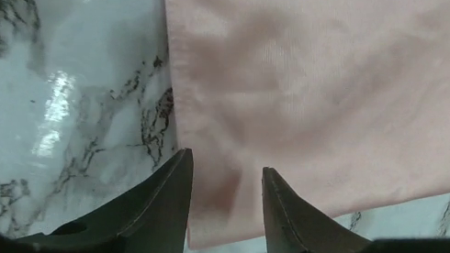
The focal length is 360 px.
jaw tip to the pink cloth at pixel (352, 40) distance: 9 centimetres.
